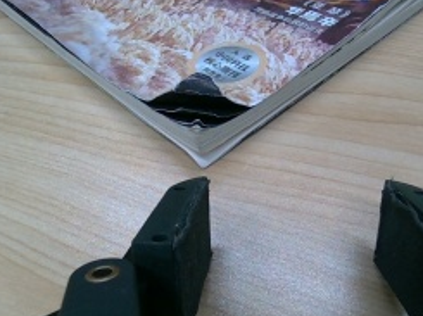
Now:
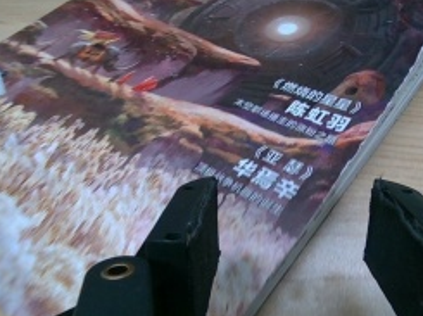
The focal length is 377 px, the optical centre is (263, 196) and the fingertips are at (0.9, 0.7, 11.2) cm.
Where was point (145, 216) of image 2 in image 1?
[211, 30]
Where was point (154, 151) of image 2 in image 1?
out of view
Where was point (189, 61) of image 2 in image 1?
out of view
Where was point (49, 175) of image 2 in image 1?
[133, 4]
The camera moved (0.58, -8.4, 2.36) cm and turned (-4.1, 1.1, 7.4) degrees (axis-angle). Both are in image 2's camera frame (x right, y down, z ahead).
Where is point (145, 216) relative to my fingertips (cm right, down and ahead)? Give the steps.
Same point in image 1: (211, 30)
Lens distortion: small
Without the rotation = (211, 30) rotated by (4.1, -1.1, -7.4) degrees = (178, 5)
Shift in y = 5 - 216 = -211 px
Pixels from centre = 5 - 196 = -191 px
Depth = (focal length * move down - pixels from centre * move ahead) / shift = (377 * (-8.4) - (-191) * 2.36) / (-211) = (-3166.8 - (-450.76)) / (-211) = -2716.04 / (-211) = 12.9 cm
Right of the camera = (x - centre x) * depth / focal length = (145 - 263) * 12.9 / 377 = -4.0 cm
Down from the camera = (y - centre y) * depth / focal length = (216 - 196) * 12.9 / 377 = 0.7 cm
From the fingertips = (right, down, depth) - fingertips = (-4.0, 0.7, 12.9) - (0.9, 0.7, 11.2) = (-4.9, 0.0, 1.7) cm
If I closed now, would that point be between the fingertips? no
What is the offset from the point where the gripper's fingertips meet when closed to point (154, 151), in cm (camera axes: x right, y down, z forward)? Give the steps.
Same point in image 1: out of view, so can't triangulate
Estimated depth ~ 14.4 cm
Right of the camera = (x - centre x) * depth / focal length = (154 - 263) * 14.4 / 377 = -4.2 cm
Down from the camera = (y - centre y) * depth / focal length = (151 - 196) * 14.4 / 377 = -1.7 cm
From the fingertips = (right, down, depth) - fingertips = (-4.2, -1.7, 14.4) - (0.9, 0.7, 11.2) = (-5.1, -2.4, 3.2) cm
If I closed now, would that point be between the fingertips? no
